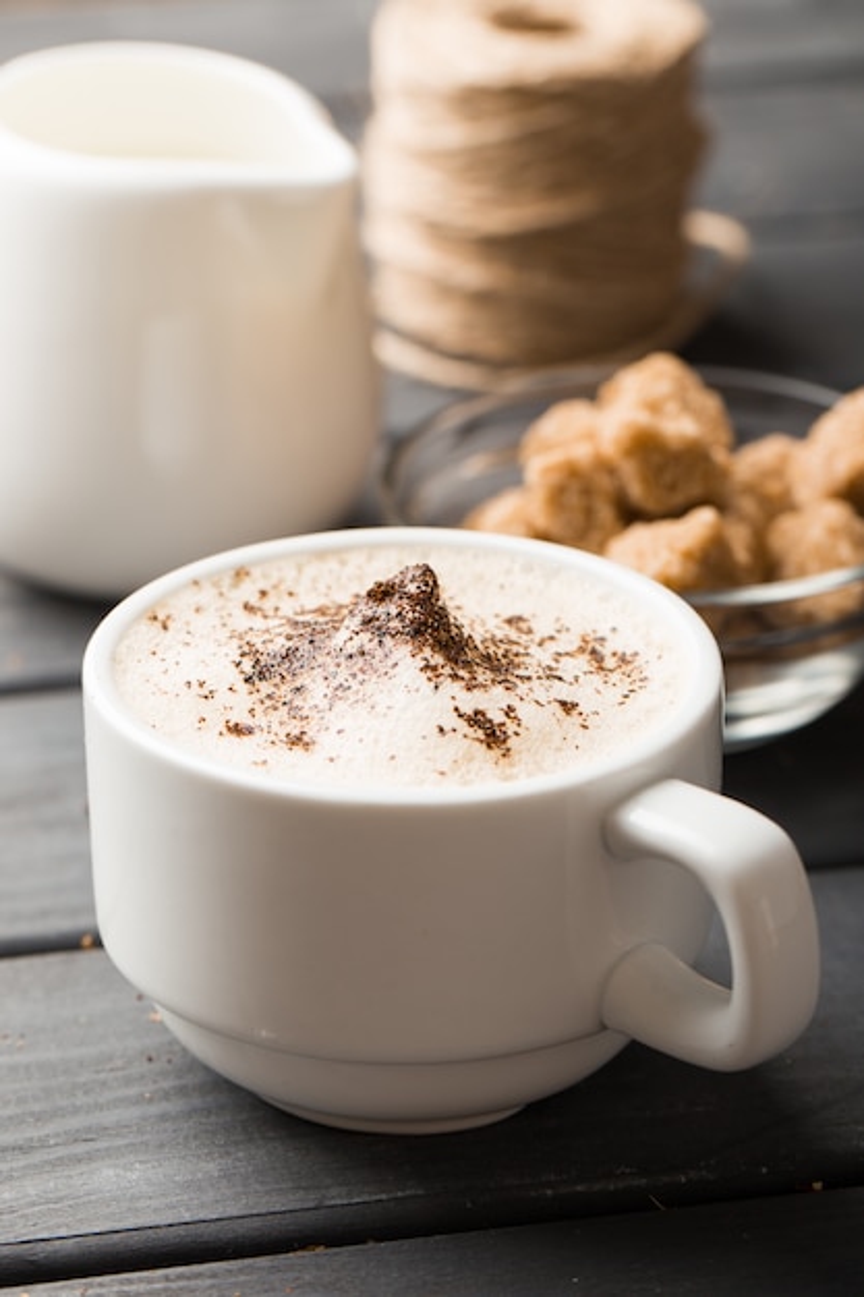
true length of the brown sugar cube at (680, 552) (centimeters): 2.2
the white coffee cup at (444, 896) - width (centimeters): 7.9
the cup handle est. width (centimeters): 2.7
